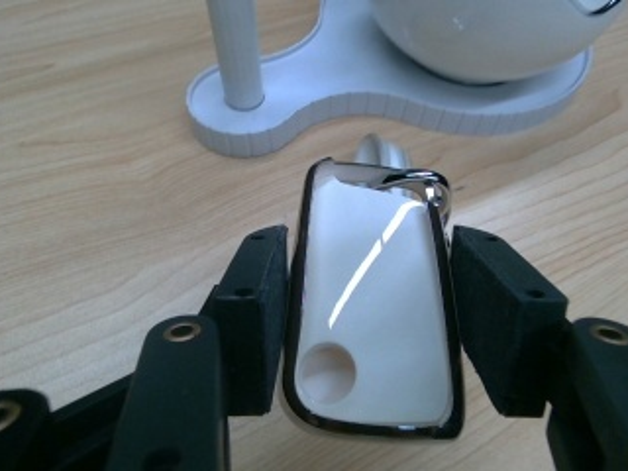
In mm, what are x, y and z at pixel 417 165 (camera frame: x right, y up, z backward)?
(53, 36, -217)

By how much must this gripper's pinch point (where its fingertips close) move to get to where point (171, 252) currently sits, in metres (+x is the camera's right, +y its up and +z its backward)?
(-0.076, -0.001, -0.074)

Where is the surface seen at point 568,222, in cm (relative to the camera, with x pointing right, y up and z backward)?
(12.4, 0.6, -20.2)

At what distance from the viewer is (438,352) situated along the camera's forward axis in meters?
0.084

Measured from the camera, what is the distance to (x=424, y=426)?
0.077 meters

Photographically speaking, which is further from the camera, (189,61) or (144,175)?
(189,61)

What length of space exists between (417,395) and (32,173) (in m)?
0.208

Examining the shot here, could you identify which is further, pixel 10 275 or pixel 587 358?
pixel 10 275

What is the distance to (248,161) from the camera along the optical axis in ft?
0.703

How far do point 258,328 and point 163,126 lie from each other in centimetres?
18.1

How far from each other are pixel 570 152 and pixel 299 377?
215 mm

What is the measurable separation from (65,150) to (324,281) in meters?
0.183

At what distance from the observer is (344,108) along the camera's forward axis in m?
0.230

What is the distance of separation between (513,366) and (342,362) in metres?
0.031

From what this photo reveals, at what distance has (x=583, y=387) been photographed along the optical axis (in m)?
0.060

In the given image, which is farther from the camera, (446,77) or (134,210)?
(446,77)

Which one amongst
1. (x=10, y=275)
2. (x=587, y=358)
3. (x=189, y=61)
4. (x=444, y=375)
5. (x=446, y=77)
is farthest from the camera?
(x=189, y=61)

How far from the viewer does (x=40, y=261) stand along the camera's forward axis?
0.181 m

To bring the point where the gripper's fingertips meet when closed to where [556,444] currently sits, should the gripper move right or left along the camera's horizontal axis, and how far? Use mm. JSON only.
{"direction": "right", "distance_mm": 25}

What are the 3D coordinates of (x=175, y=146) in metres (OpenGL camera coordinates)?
(-0.070, 0.045, -0.218)

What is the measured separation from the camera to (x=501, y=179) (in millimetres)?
214

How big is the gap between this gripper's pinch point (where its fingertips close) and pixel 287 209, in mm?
94

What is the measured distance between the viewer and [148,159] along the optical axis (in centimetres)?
21.3

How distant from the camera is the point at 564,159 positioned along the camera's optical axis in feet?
0.733

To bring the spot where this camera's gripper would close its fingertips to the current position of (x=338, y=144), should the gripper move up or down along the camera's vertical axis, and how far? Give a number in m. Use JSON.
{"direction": "up", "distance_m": 0.054}

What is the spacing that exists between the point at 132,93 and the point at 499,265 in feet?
0.735

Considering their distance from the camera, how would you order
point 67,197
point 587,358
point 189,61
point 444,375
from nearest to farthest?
point 587,358 < point 444,375 < point 67,197 < point 189,61
